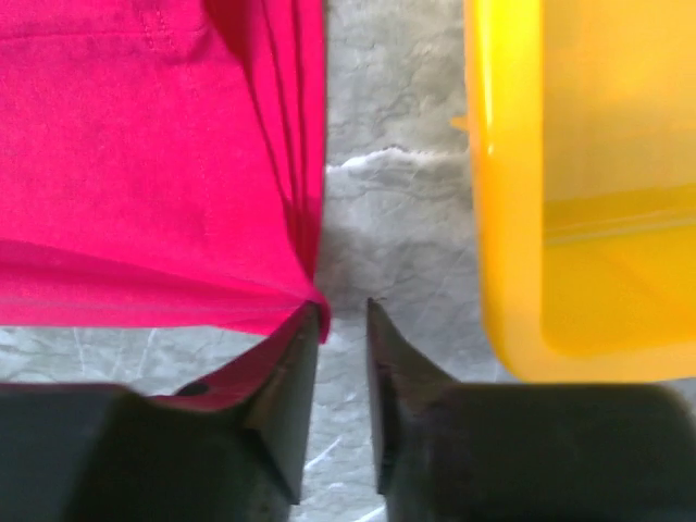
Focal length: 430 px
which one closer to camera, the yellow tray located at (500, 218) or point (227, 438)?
Point (227, 438) is nearer.
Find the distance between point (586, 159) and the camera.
Somewhere near 14.2 centimetres.
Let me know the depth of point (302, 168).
14.5 centimetres or so.
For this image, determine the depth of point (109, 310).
It's about 16.0 centimetres away.
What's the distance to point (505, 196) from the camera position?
About 8.6 centimetres.
